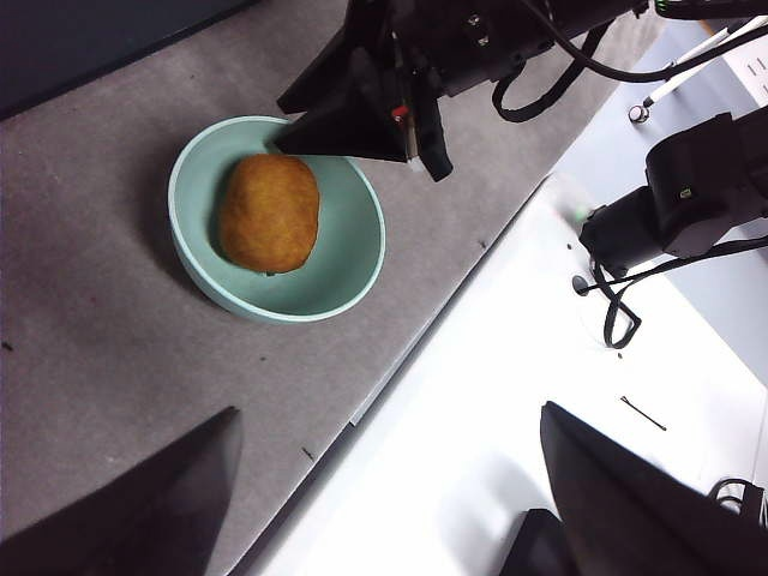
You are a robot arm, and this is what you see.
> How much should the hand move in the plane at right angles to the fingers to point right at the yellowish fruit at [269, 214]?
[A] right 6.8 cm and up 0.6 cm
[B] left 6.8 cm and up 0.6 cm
B
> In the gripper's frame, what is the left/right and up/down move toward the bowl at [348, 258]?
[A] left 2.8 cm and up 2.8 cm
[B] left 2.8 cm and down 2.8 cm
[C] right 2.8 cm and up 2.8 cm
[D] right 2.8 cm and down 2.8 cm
B
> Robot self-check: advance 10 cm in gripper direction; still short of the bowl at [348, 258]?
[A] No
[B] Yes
B
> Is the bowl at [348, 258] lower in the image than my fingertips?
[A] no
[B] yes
A
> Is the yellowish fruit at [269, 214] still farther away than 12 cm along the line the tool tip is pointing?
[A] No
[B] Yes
B
